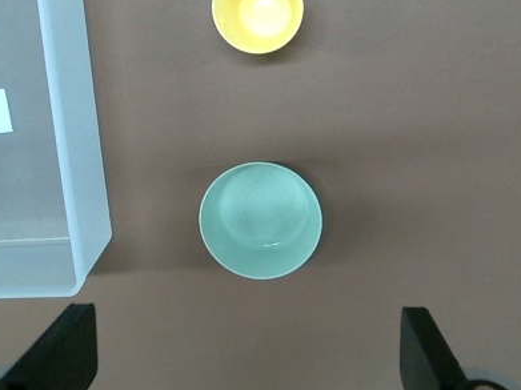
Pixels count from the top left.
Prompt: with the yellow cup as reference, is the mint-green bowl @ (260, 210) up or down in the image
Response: down

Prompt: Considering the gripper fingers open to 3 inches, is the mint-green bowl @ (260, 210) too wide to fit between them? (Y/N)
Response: Y

